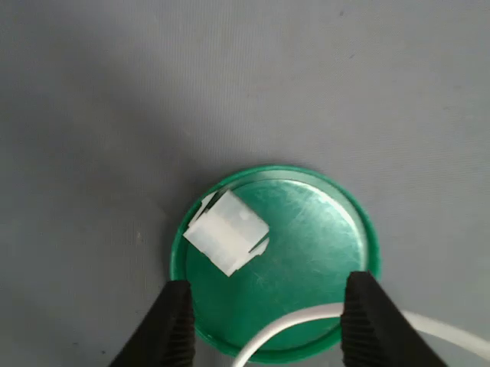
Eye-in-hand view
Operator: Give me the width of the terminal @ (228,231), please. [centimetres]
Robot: About 3.1 cm
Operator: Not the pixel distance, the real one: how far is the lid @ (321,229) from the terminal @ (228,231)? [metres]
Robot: About 0.040 m
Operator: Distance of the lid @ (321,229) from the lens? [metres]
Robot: About 0.199 m
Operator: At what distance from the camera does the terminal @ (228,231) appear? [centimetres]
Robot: About 19.6 cm
